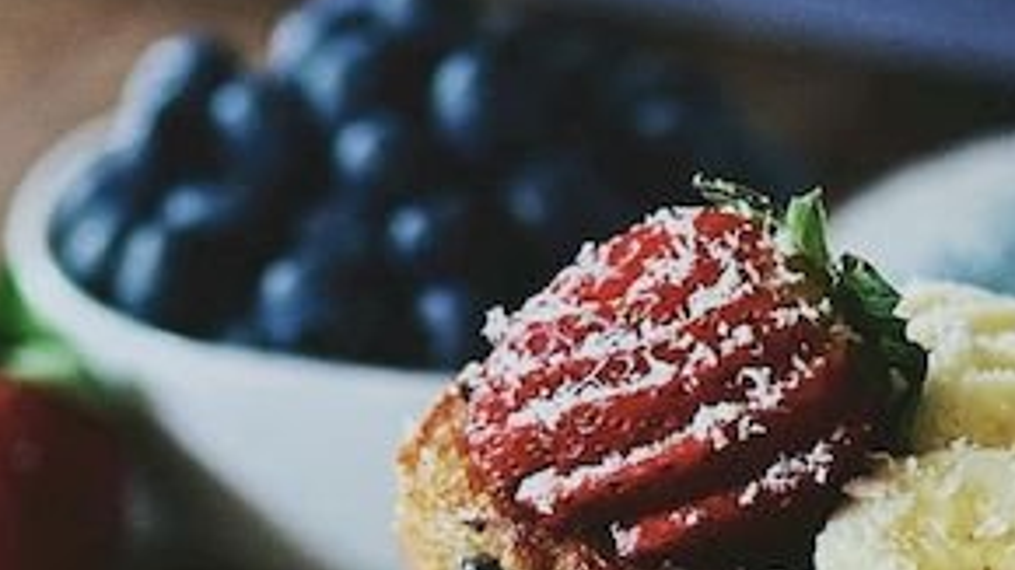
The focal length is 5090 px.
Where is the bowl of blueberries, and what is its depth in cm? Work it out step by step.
Position in the image: (344, 232)
Edges: (106, 379), (645, 43)
Size in the image = √((645 - 106)² + (379 - 43)²) = 635 px
Actual size ≈ 8.3 cm
Distance = focal length · actual size / size in the image = 5090 · 8.3 / 635 = 66.5 cm
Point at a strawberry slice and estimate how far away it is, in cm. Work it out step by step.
Position in the image: (701, 445)
Edges: (523, 508), (852, 375)
Size in the image = √((852 - 523)² + (508 - 375)²) = 355 px
Actual size ≈ 3.5 cm
Distance = focal length · actual size / size in the image = 5090 · 3.5 / 355 = 50.2 cm
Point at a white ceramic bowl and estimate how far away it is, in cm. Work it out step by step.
Position in the image: (236, 414)
Edges: (8, 215), (397, 561)
Size in the image = √((397 - 8)² + (561 - 215)²) = 521 px
Actual size ≈ 6.6 cm
Distance = focal length · actual size / size in the image = 5090 · 6.6 / 521 = 64.5 cm
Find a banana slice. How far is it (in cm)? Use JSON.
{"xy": [985, 568], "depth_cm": 49.5}
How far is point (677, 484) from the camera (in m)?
0.504
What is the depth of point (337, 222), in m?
0.655
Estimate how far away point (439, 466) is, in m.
0.524
